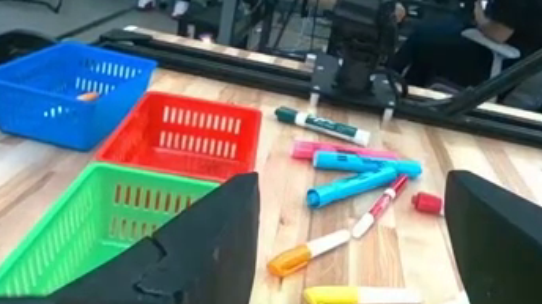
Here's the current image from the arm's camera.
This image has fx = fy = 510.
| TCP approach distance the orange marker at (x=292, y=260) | 22 cm |
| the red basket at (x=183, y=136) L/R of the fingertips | left |
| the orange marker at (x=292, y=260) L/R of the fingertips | left |
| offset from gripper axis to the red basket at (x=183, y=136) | left: 14 cm; down: 14 cm |
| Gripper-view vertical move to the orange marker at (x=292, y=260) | down |
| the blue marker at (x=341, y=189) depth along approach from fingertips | 33 cm |
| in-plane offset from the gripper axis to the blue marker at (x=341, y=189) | right: 2 cm; down: 18 cm |
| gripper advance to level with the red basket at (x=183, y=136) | 37 cm |
